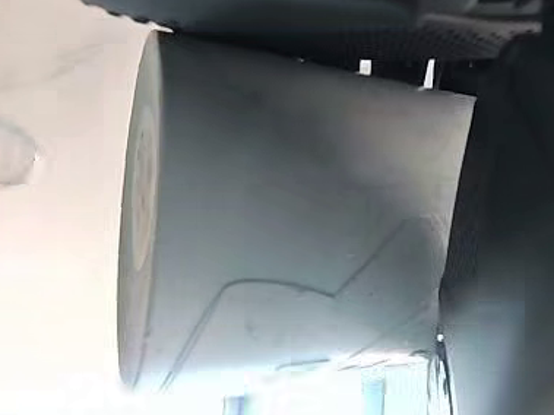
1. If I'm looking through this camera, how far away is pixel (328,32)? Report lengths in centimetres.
6.3 cm.
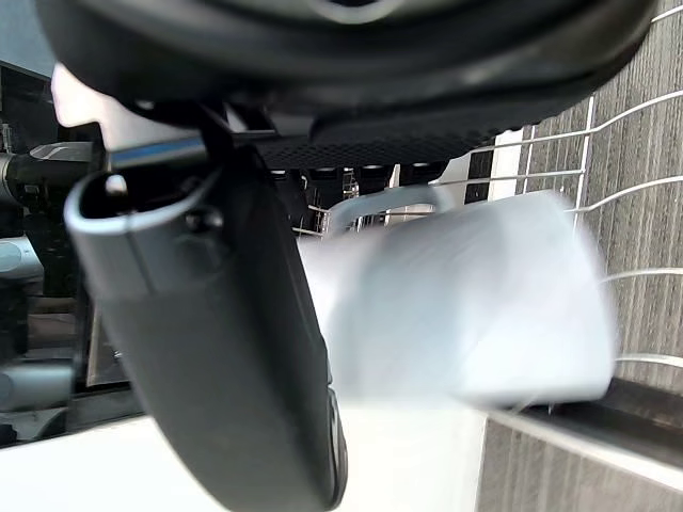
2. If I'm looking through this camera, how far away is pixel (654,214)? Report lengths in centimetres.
45.6 cm.
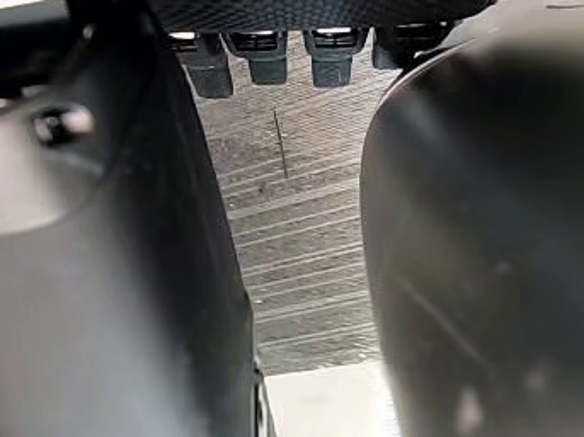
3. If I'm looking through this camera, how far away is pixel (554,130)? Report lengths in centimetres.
7.1 cm.
